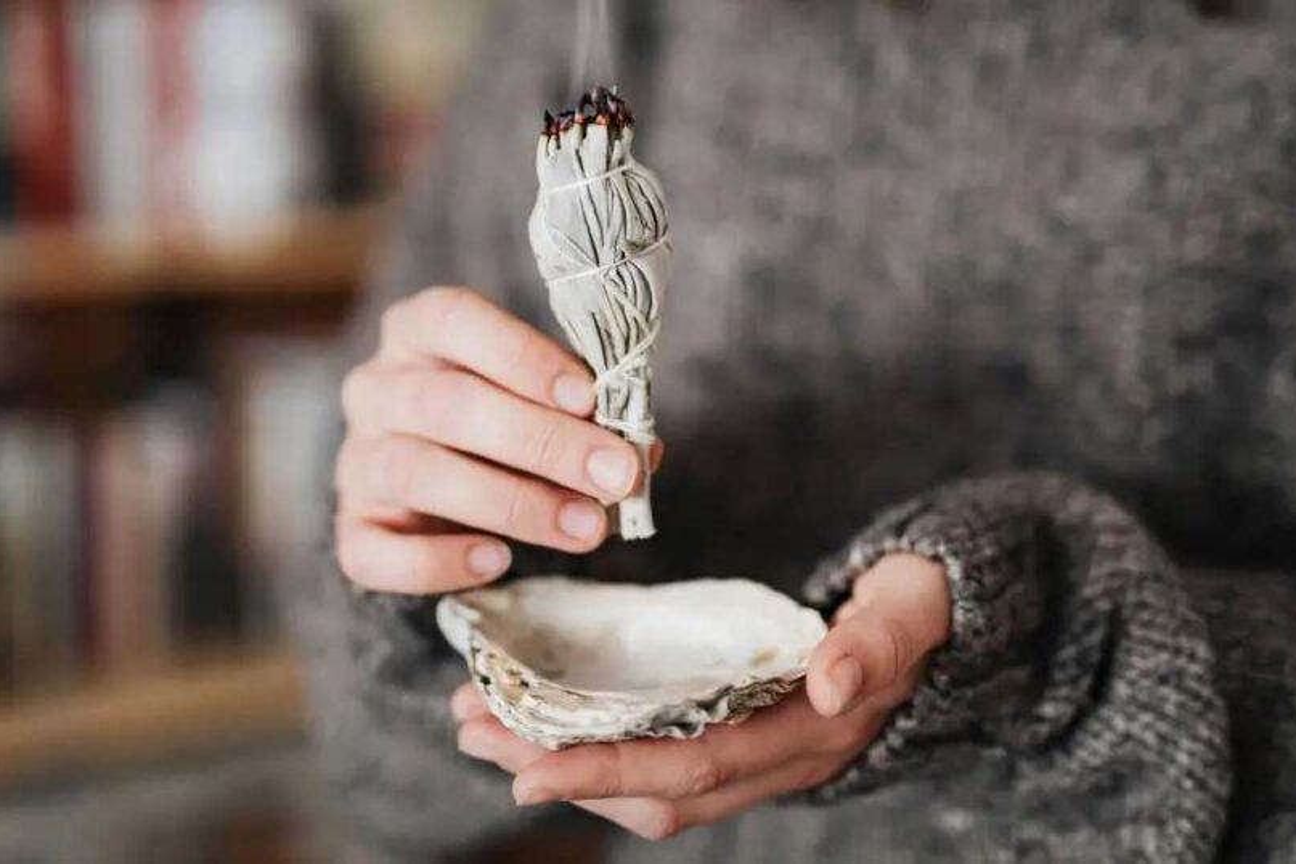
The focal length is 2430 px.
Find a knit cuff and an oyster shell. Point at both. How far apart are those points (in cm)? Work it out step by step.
Knit cuff: pixel (977, 627), depth: about 61.4 cm
Oyster shell: pixel (628, 656), depth: about 65.2 cm
Offset across the image: about 8.8 cm
Depth offset = 65.2 - 61.4 = 3.8 cm
Total distance = sqrt(offset across the image^2 + depth offset^2) = sqrt(8.8^2 + 3.8^2) = 9.6 cm
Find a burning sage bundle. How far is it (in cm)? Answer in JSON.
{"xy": [606, 265], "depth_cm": 60.9}
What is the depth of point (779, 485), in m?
0.812
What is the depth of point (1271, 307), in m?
0.731
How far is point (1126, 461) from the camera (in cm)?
75.8
